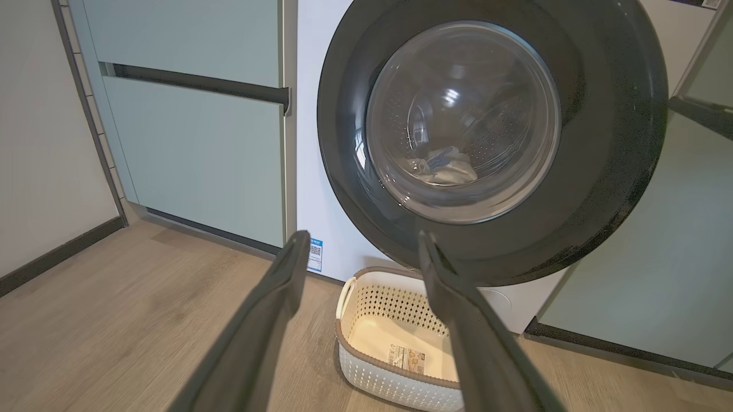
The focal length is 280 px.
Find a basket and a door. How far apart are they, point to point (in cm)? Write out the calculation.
Basket: pixel (394, 343), depth ≈ 64.5 cm
Door: pixel (607, 143), depth ≈ 29.6 cm
Gap in the image plane ≈ 43.9 cm
Depth gap = 64.5 - 29.6 = 34.9 cm
Total distance = √(gap in the image plane² + depth gap²) = √(43.9² + 34.9²) = 56.1 cm
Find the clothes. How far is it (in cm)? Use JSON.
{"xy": [444, 167], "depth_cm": 53.0}
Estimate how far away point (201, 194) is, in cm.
75.7
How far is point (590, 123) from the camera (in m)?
0.302
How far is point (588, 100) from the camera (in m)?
0.295
